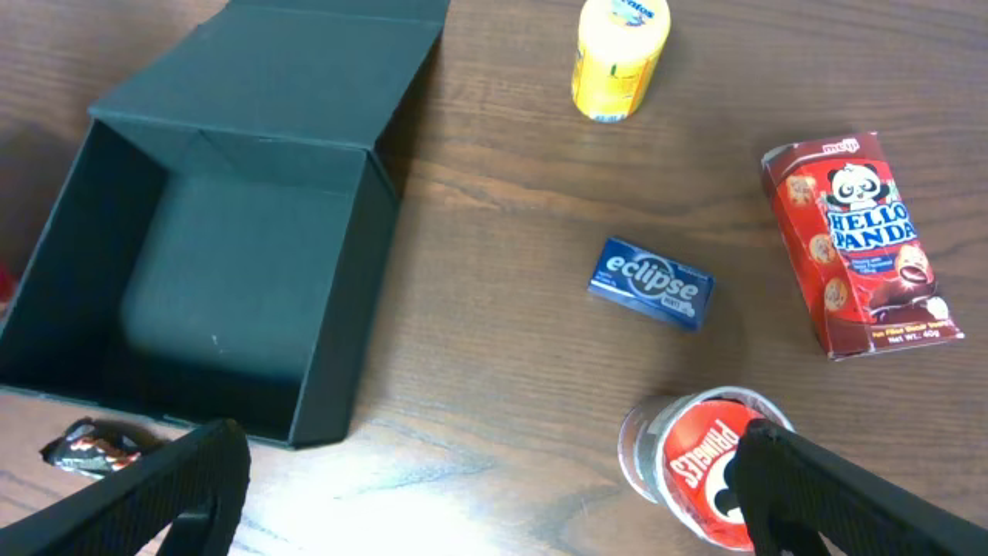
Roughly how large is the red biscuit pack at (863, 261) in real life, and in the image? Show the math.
Real size ≈ 13.9 cm
Edges: (820, 141), (895, 348)
Apparent size = √((895 − 820)² + (348 − 141)²) = 220 px
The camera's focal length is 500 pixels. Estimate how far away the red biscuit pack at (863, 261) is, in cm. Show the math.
Depth = focal length × real size / apparent size = 500 × 13.9 / 220 = 31.6 cm
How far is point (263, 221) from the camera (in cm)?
38.7
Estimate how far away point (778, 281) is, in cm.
35.2
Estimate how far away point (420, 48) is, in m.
0.40
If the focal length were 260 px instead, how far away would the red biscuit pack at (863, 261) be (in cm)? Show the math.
Depth = focal length × real size / apparent size = 260 × 13.9 / 220 = 16.4 cm
